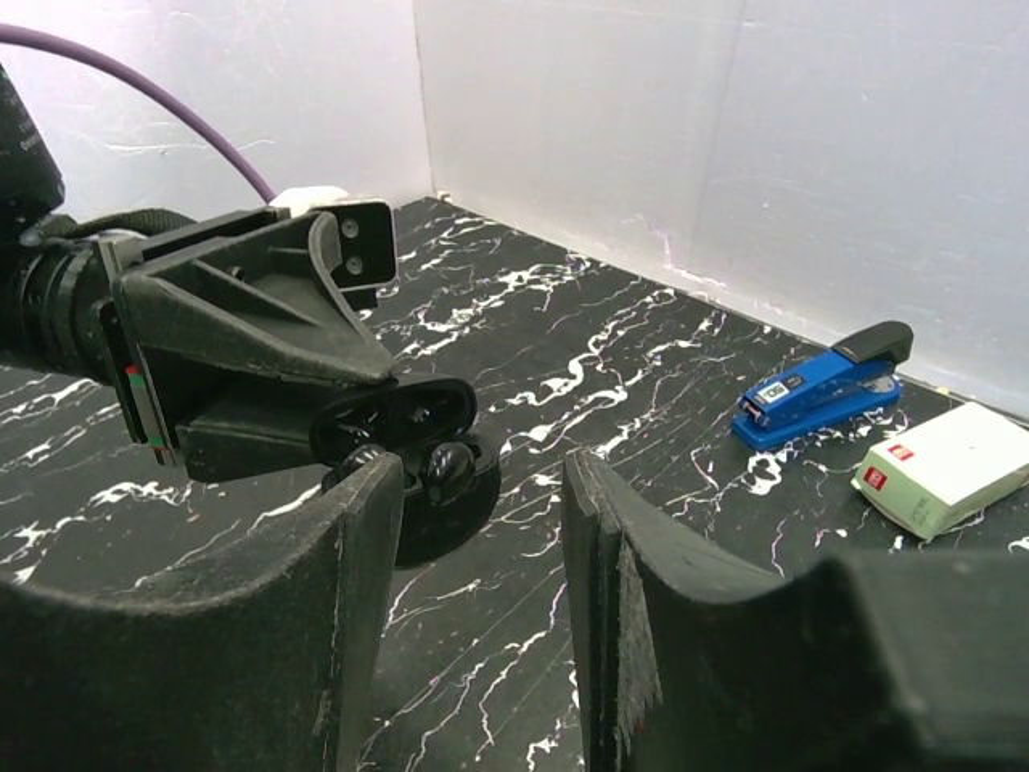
Operator: length the blue stapler please
In cm, please.
Robot: Approx. 14.7 cm.
Operator: I'm curious how wide the tiny black earbud at pixel (447, 473) is. In cm, please.
Robot: Approx. 1.3 cm.
Operator: Tell me which of the tiny black earbud at pixel (447, 473) and the white box is more distant from the lens.
Robot: The white box.
